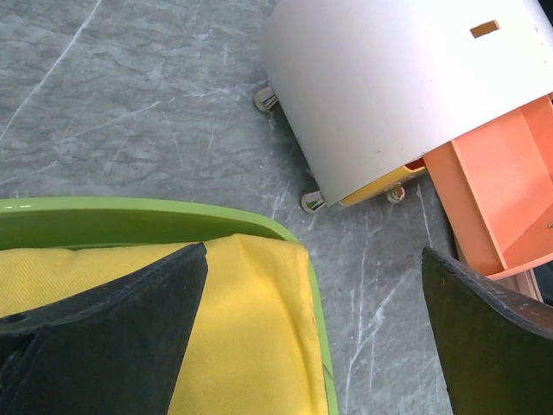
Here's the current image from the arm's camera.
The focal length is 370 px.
The gap from the gripper tips to the yellow cloth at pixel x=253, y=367 is around 0.149 m.
